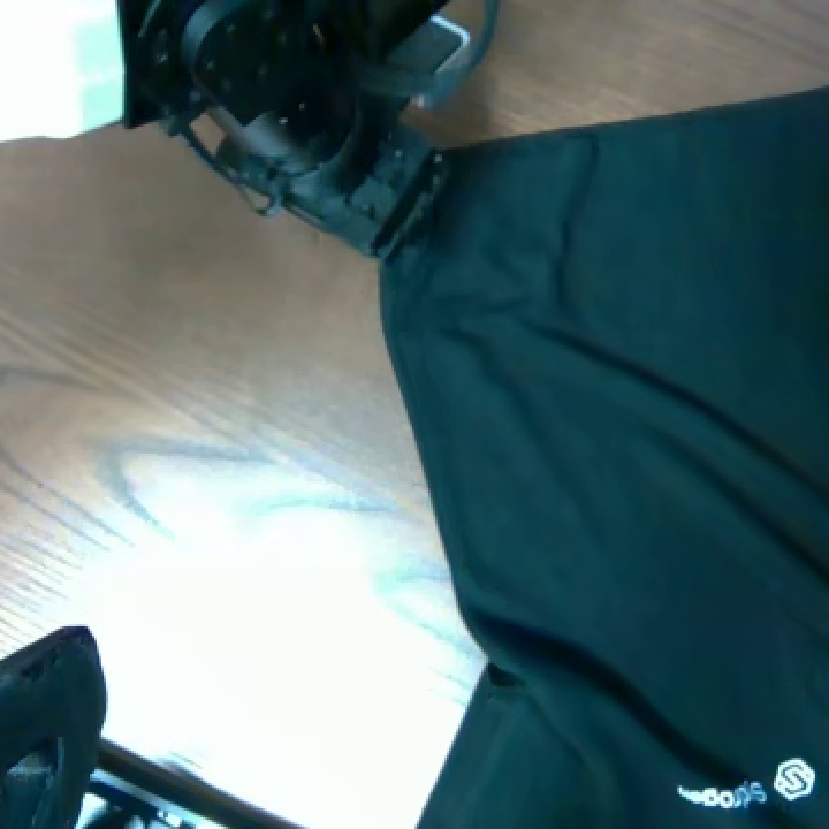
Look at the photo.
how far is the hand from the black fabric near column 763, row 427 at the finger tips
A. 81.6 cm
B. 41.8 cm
B.

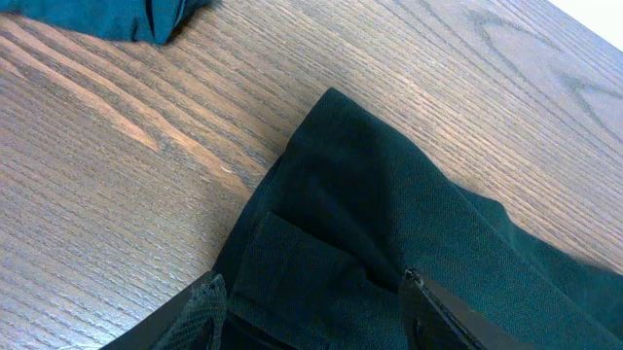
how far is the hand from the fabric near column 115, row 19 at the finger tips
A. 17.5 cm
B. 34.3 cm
A.

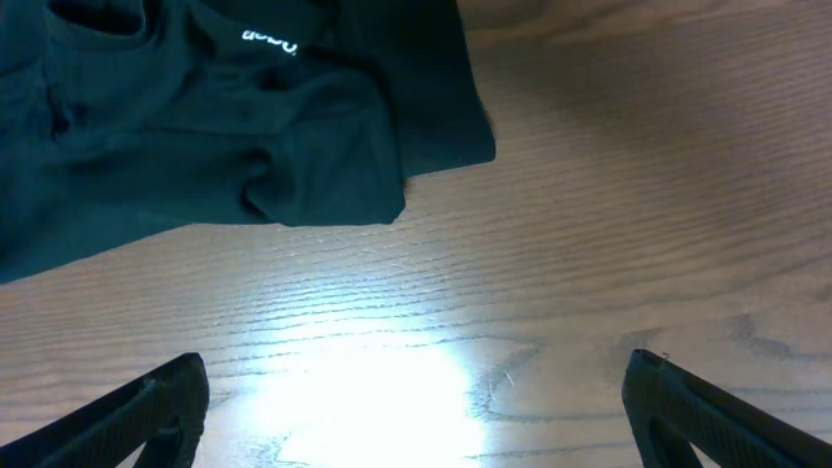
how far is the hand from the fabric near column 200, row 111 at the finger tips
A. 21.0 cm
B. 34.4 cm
A.

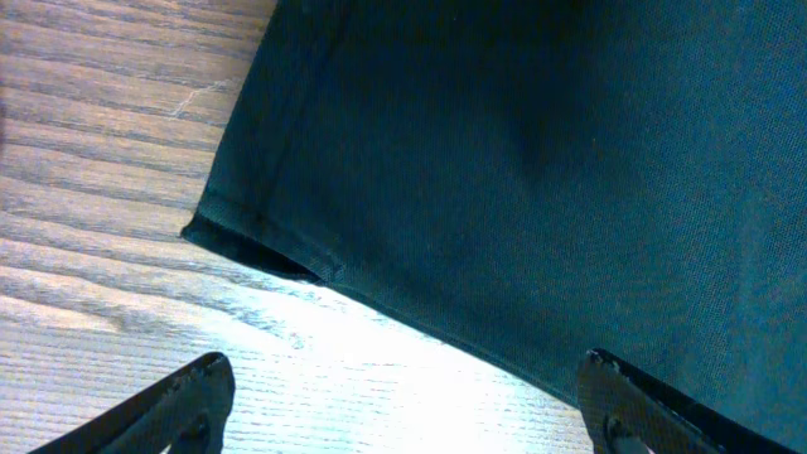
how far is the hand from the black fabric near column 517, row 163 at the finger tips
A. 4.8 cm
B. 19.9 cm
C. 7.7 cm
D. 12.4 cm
C.

